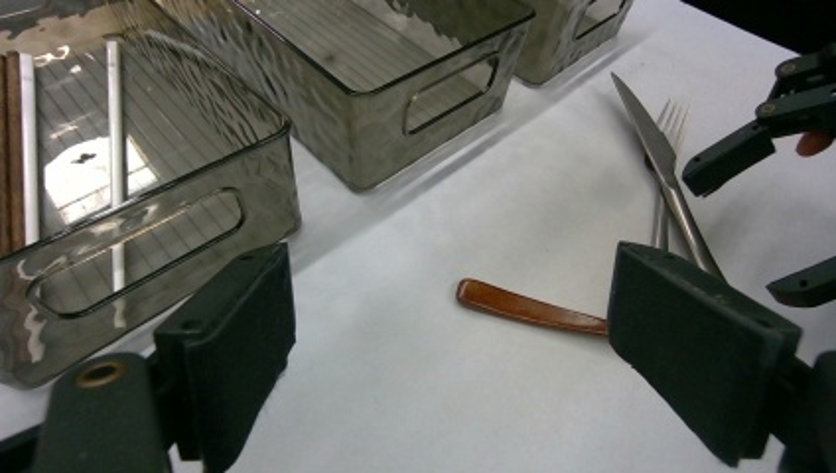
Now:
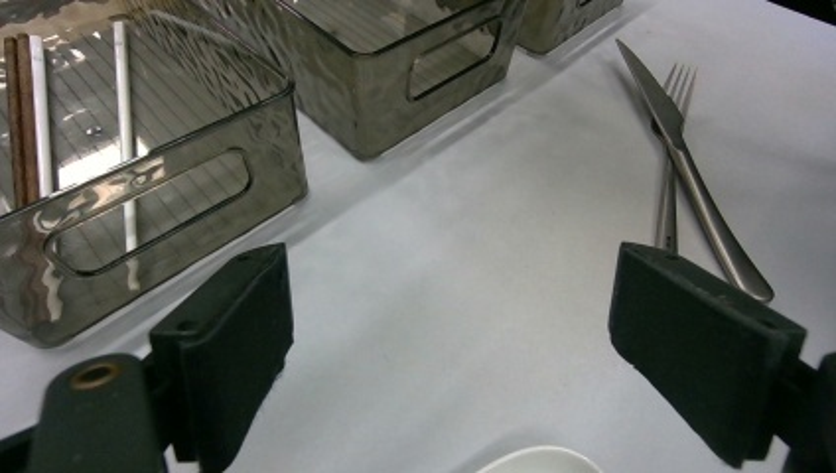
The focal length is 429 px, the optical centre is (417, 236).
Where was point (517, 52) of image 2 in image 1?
[513, 82]
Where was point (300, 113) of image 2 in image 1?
[295, 142]
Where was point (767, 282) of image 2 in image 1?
hidden
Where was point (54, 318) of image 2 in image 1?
[35, 359]
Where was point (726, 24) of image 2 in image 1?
[717, 58]
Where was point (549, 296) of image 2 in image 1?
[541, 337]
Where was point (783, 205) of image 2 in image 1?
[772, 245]
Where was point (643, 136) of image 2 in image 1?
[636, 170]
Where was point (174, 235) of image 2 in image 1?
[164, 273]
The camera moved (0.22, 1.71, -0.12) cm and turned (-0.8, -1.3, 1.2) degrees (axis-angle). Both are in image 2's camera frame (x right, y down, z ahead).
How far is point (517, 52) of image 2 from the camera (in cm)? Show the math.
Match in image 1: (513, 82)
Lens distortion: small
Without the rotation = (513, 82) rotated by (0.8, 1.3, -1.2) degrees = (520, 72)
Parallax in y = 72 − 52 = 20 px
Pixels from centre = 72 − 236 = -164 px
Depth = (focal length × move down − pixels from centre × move ahead) / parallax = (429 × 1.71 − (-164) × (-0.12)) / 20 = (733.59 − 19.68) / 20 = 713.91 / 20 = 35.7 cm
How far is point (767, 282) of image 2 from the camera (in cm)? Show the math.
Match in image 1: hidden, so can't triangulate
Depth ≈ 24.1 cm
